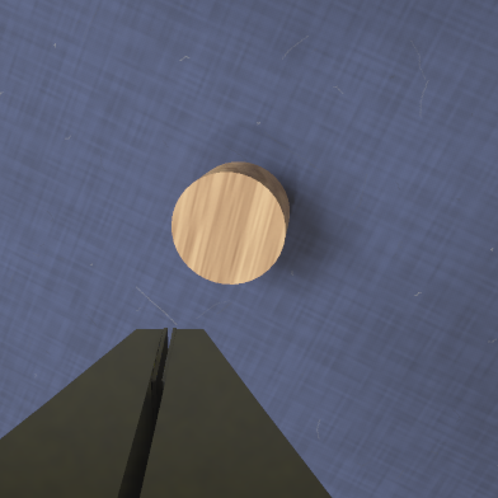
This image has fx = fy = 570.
Quick one: lateral offset from the jaws to the cylinder at (231, 222)? Report lengths in cm. -> right by 1.0
Can you tell which is nearer the fingertips, the spot at (449, 394) or the spot at (389, 292)? -> spot at (389, 292)
Looking down the gripper's axis, how far ahead of the tips is the cylinder at (231, 222)? Report lengths in cm. Just the number. -> 8.6
